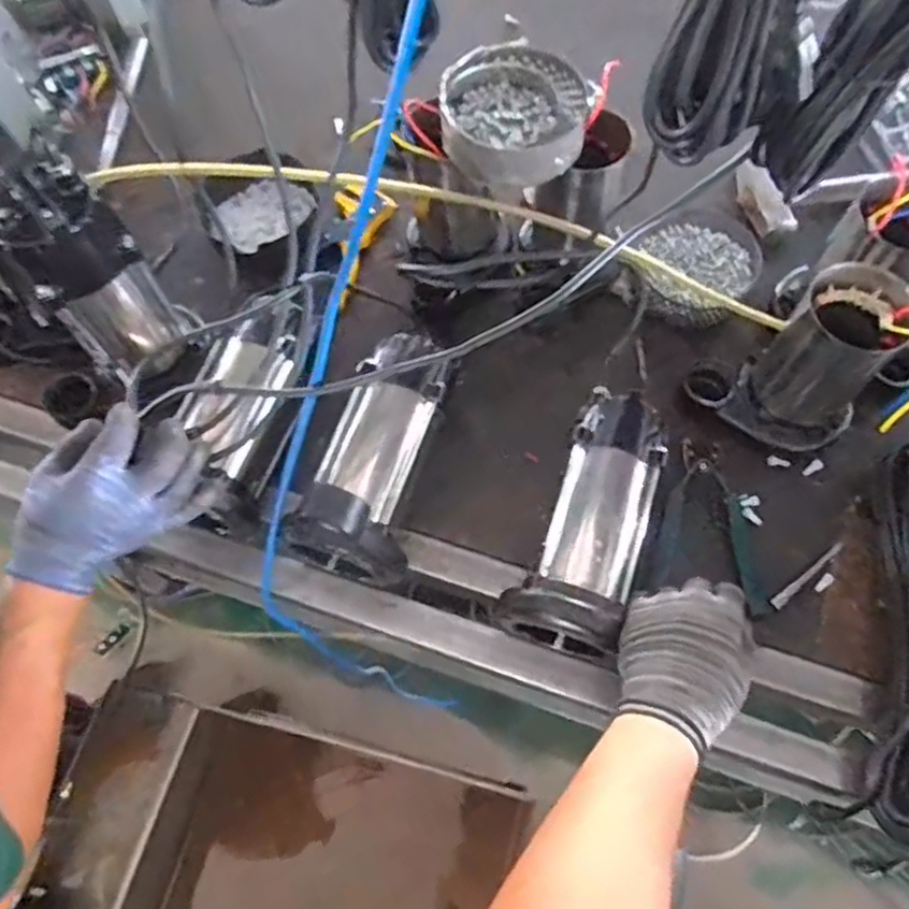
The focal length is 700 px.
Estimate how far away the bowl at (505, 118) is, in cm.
65.7
